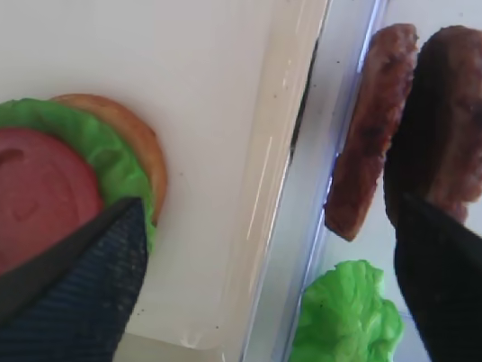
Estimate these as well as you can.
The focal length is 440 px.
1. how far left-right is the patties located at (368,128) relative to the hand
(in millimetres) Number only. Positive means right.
32
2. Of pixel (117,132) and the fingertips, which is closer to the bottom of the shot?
the fingertips
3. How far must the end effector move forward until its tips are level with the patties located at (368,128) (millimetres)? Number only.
29
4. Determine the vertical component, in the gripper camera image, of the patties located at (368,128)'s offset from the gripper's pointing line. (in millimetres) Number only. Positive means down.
-18
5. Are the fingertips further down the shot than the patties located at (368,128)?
yes
